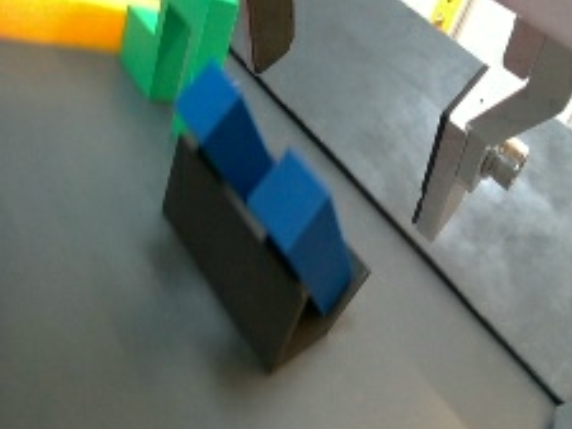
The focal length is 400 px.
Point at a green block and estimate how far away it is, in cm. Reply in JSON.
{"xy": [163, 52], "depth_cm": 35.6}
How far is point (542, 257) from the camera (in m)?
0.392
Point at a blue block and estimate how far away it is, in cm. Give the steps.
Position in the image: (296, 211)
Edges: (282, 251), (334, 215)
Apparent span = sqrt((334 - 282)^2 + (251 - 215)^2) = 63 px
True span: about 3.2 cm
Depth = focal length * true span / apparent span = 400 * 3.2 / 63 = 20.3 cm
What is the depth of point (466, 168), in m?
0.105
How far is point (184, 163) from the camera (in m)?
0.255
